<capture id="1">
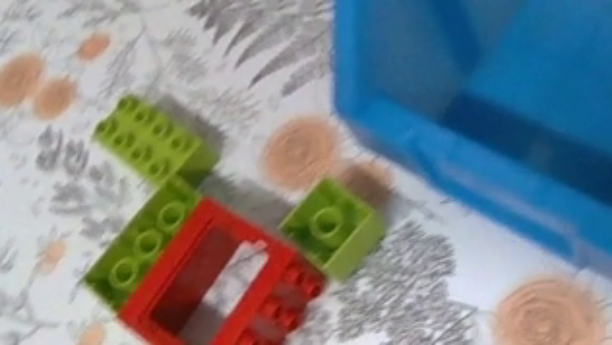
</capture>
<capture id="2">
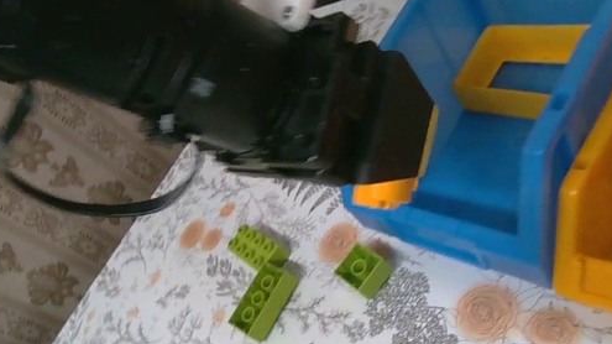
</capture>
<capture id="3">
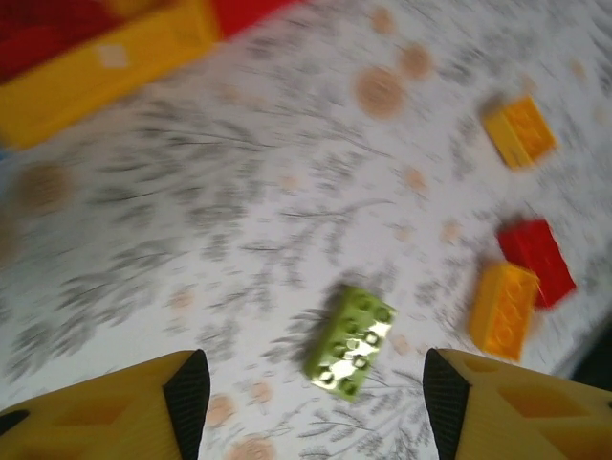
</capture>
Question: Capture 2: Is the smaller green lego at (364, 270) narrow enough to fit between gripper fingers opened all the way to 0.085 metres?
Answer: Yep.

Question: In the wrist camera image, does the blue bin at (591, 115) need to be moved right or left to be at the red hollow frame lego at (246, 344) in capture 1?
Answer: left

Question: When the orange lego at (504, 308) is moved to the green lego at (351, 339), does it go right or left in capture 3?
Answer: left

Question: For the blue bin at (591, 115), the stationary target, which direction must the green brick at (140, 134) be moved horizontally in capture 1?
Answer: right

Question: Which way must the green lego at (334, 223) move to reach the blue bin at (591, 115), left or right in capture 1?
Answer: right

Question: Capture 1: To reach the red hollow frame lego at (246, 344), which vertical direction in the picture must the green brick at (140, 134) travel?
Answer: down

